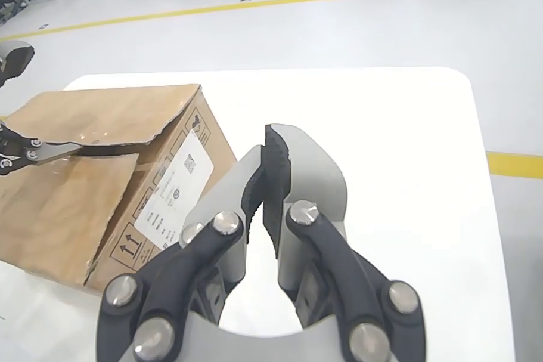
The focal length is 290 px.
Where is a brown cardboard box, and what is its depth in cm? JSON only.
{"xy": [76, 220], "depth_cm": 25.0}
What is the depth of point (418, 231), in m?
0.333
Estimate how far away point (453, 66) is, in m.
1.350
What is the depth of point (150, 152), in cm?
28.7
